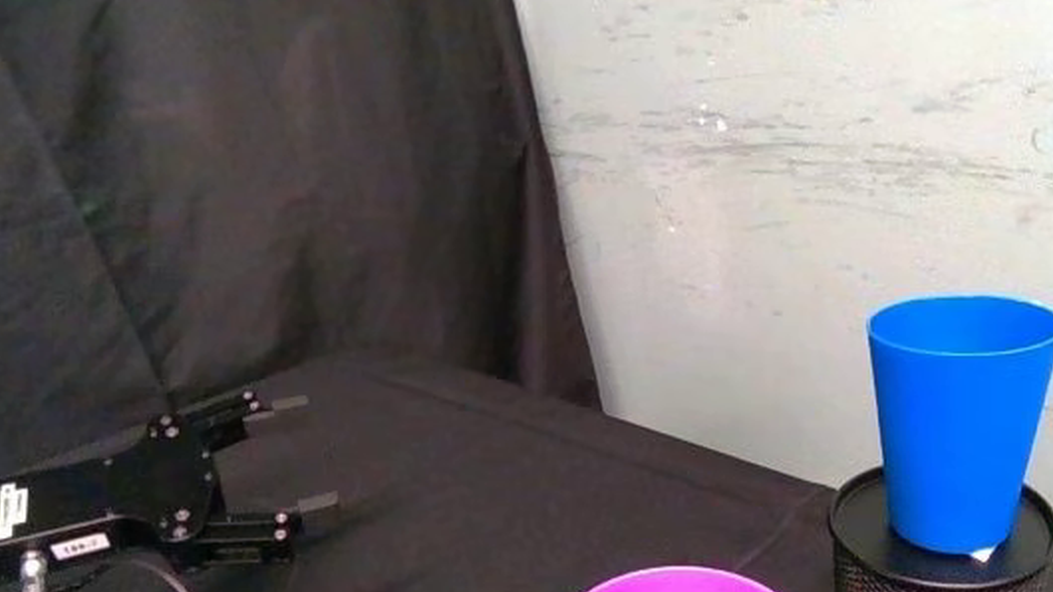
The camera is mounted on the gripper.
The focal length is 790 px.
- the blue cup tip-to-tip length: 10cm.
